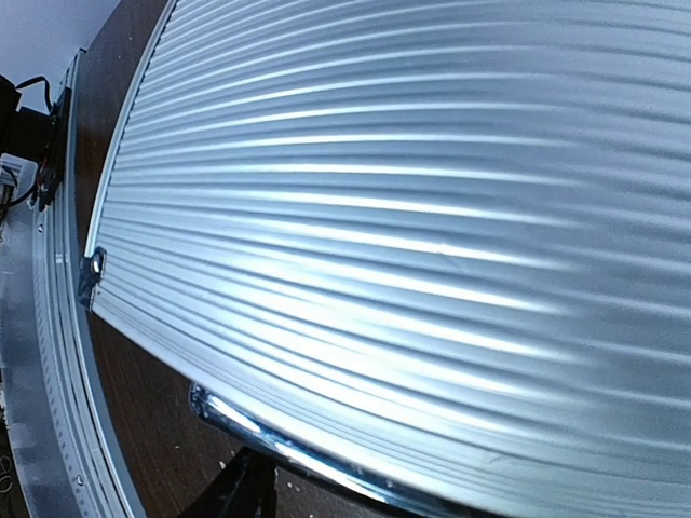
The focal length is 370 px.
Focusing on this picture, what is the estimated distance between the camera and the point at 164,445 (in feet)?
0.525

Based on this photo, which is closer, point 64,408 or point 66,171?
point 64,408

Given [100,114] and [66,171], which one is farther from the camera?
[66,171]

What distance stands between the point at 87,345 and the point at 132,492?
11.2 centimetres

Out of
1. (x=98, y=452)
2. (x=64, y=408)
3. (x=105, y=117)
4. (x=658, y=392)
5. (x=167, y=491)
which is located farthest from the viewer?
(x=105, y=117)

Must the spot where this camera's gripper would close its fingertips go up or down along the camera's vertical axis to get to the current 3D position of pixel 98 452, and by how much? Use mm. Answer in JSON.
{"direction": "down", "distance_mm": 91}

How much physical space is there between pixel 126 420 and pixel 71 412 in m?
0.112

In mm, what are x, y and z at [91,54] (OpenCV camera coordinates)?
(-366, -285, 371)

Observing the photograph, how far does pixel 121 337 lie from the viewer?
192 millimetres

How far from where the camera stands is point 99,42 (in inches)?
14.20

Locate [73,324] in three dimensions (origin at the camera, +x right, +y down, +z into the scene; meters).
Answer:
(-0.225, 0.055, 0.236)

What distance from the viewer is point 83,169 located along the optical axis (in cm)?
27.4

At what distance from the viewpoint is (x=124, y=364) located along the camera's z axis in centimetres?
18.8

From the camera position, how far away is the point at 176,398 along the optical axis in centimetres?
15.8

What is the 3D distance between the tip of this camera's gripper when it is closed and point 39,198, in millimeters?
455

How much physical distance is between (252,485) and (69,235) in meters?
0.314

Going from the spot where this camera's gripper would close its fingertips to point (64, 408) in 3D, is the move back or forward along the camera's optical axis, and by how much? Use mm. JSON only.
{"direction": "forward", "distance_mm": 145}

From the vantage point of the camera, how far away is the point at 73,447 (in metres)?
0.223

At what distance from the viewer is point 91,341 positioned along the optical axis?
0.711ft

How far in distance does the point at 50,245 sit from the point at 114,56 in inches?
8.46

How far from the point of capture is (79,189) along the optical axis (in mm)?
272

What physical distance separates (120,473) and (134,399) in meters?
0.068

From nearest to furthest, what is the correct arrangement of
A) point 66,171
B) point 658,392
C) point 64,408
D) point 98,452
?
point 658,392 → point 98,452 → point 64,408 → point 66,171

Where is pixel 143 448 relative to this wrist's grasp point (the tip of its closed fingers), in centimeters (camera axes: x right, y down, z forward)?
(-12.3, 5.8, 7.9)

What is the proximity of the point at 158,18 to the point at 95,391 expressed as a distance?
32.0 centimetres

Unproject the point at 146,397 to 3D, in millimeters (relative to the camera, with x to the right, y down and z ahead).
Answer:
(-114, 78, 172)

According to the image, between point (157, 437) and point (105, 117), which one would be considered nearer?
point (157, 437)
